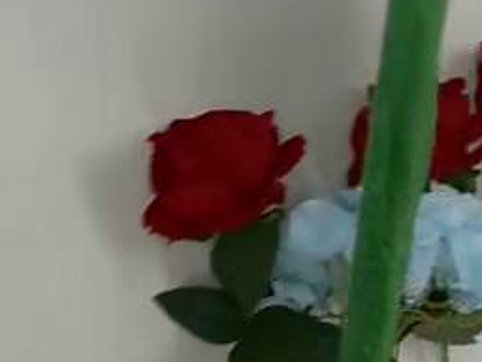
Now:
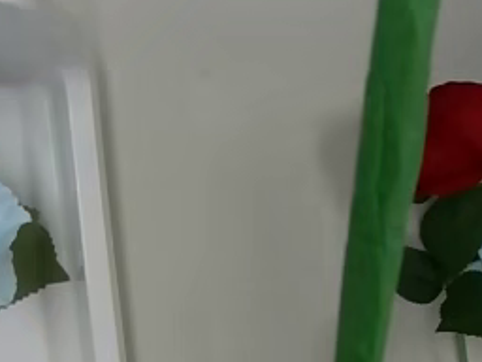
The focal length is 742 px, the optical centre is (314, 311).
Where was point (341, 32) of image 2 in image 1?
[96, 61]
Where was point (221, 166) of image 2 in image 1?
out of view
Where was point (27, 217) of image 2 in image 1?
out of view
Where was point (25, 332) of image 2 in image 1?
out of view
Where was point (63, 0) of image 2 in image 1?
out of view
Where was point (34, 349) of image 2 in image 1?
out of view
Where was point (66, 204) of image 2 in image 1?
out of view
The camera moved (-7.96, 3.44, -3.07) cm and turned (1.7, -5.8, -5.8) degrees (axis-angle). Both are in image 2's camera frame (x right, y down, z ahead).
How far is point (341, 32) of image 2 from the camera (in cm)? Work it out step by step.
Same point in image 1: (96, 61)
Lens distortion: small
With the camera's turn undone = (96, 61) rotated by (-1.7, 5.8, 5.8) degrees = (201, 74)
Shift in x = 201 - 341 = -140 px
Pixels from centre = 201 - 314 = -113 px
Depth = (focal length * move right - pixels from centre * move ahead) / shift = (742 * (-7.96) - (-113) * (-3.07)) / (-140) = (-5906.32 - 346.91) / (-140) = -6253.23 / (-140) = 44.7 cm
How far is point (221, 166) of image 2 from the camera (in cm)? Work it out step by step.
Same point in image 1: out of view, so can't triangulate
Depth: about 42.5 cm
